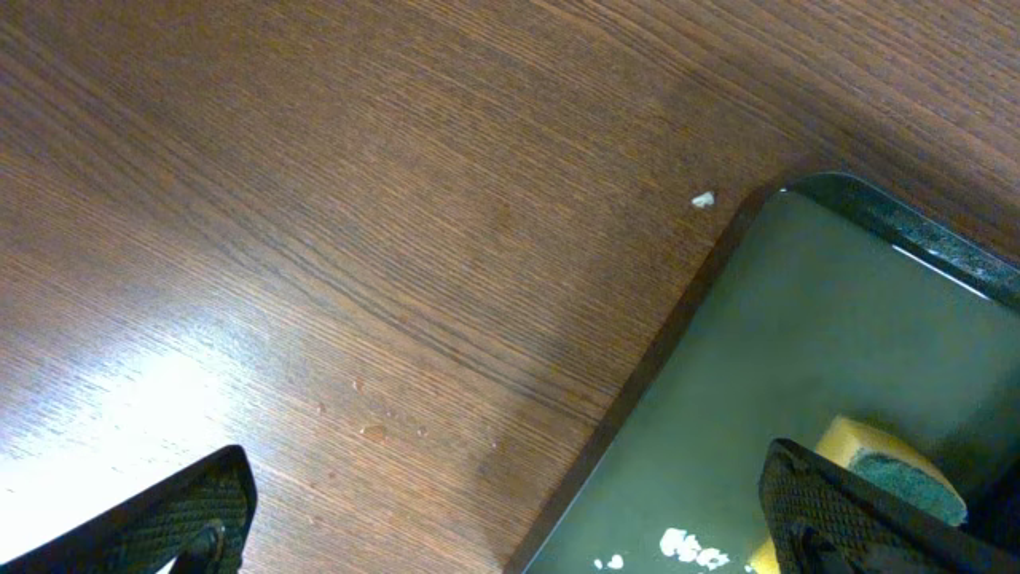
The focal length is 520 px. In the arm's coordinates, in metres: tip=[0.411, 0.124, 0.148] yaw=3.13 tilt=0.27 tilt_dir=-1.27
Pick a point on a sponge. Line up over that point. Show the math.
Sponge: at (858, 447)
Spot straight below the gripper: (537, 293)
Error right in the image ~ 0.147 m
Error up in the image ~ -0.062 m
Image right, in the arm's axes = (cos(yaw), sin(yaw)) = (cos(3.13), sin(3.13)) = (-1.000, 0.012)
Image up, in the arm's axes = (-sin(yaw), cos(yaw)) = (-0.012, -1.000)
Move = error right * image right + error up * image up = 0.147 * (-1.000, 0.012) + (-0.062) * (-0.012, -1.000) = (-0.146, 0.064) m
New position = tip + move = (0.411, 0.124) + (-0.146, 0.064) = (0.265, 0.188) m
Distance to move = sqrt((-0.146)**2 + 0.064**2) = 0.159 m
Lined up before moving (within 0.02 m)? 0.159 >= 0.02, so no
